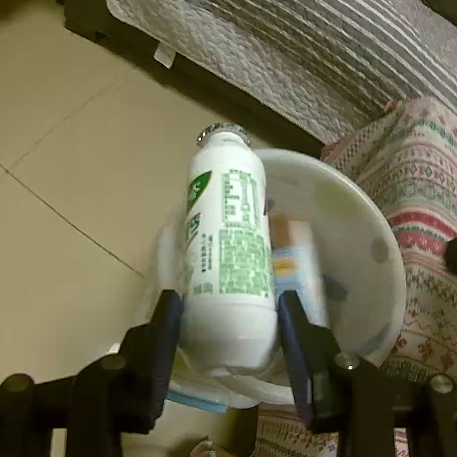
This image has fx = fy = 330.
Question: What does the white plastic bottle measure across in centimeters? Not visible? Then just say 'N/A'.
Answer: about 3.3 cm

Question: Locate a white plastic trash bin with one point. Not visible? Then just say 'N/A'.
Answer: (375, 225)

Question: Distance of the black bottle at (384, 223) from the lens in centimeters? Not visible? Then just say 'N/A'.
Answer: N/A

